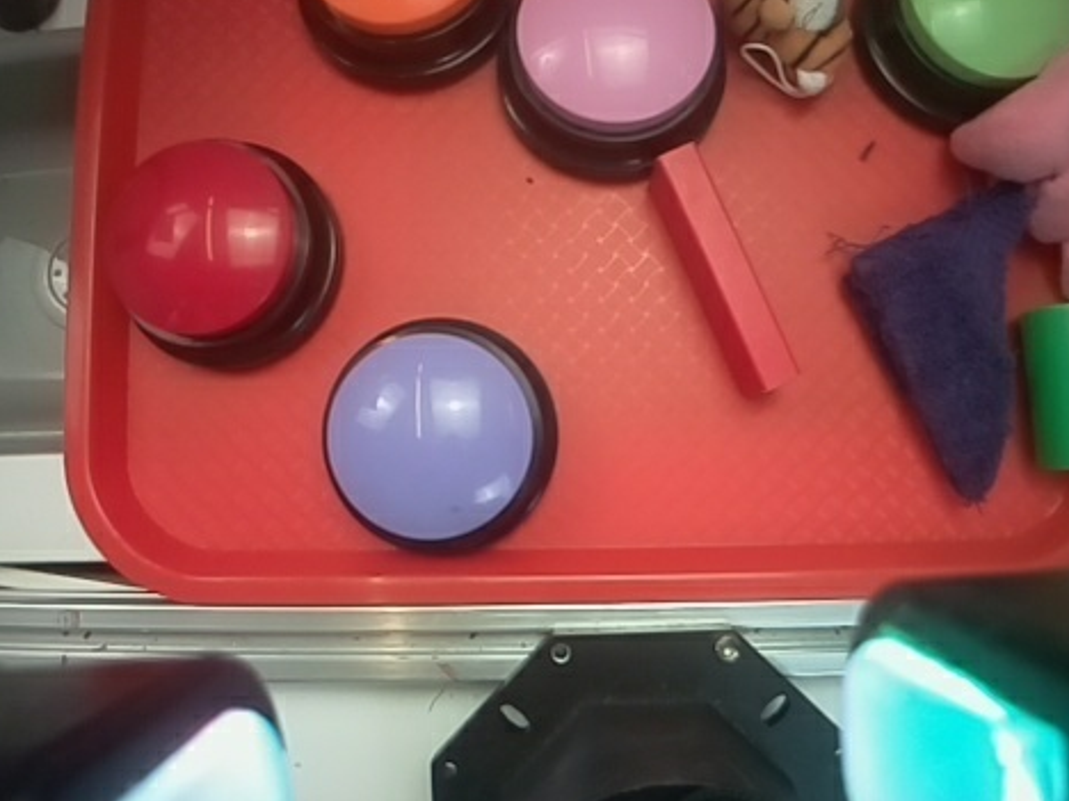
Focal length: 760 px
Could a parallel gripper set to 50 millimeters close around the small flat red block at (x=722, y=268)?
yes
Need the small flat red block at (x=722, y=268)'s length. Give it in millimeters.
approximately 90 millimeters
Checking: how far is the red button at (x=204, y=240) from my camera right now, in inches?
approximately 10.1 inches
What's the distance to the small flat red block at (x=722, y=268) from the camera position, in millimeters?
approximately 260 millimeters
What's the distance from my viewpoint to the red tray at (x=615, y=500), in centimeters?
approximately 28.7 centimeters
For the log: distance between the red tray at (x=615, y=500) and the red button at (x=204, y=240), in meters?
approximately 0.173 meters
